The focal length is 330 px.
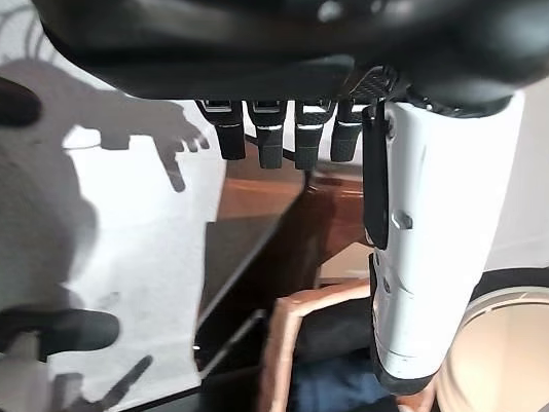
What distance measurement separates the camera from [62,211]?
0.525 metres

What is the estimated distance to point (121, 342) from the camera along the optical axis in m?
0.586

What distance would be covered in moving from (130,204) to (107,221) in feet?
0.137

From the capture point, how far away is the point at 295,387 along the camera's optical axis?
0.347 m

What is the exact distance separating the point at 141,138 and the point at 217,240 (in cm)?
22.5

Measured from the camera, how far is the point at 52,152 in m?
0.510

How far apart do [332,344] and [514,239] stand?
1118 mm

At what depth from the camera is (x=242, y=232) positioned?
65.4 cm

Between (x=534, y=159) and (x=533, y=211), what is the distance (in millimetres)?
186

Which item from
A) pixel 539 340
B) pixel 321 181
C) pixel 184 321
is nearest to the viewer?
pixel 321 181

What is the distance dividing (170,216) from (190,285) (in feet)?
0.439

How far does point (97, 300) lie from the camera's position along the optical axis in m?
0.562

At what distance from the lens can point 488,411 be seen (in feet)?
1.592

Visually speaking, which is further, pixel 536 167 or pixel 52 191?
pixel 536 167

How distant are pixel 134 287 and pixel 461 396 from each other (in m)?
0.544

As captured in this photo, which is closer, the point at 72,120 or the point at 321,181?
the point at 321,181

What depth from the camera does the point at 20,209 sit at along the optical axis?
503 millimetres

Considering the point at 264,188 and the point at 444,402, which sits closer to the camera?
the point at 444,402

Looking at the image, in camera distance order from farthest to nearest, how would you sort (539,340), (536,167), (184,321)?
(536,167) → (184,321) → (539,340)

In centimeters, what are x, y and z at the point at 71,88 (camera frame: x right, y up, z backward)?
(-30.5, 17.7, -50.8)

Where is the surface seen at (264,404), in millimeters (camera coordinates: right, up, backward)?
(-9, -196, -341)

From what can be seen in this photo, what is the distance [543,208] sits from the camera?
1176mm

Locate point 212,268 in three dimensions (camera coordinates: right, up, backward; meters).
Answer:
(-0.116, -0.117, -0.638)
